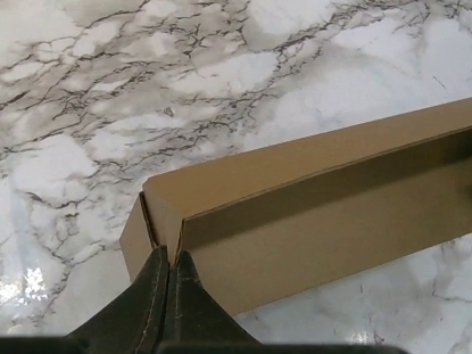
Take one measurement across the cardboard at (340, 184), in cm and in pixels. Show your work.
Physical size ≈ 5.7 cm
Edges: (327, 133), (362, 268)
Apparent size = √((362 - 327)² + (268 - 133)²) = 139 px
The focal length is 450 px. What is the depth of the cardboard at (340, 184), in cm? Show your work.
Distance from the camera = focal length · physical size / apparent size = 450 · 5.7 / 139 = 18.5 cm
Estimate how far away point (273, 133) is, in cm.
27.9
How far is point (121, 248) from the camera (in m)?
0.241
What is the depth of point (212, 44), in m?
0.285
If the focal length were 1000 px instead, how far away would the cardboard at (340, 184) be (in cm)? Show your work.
Distance from the camera = focal length · physical size / apparent size = 1000 · 5.7 / 139 = 41.0 cm
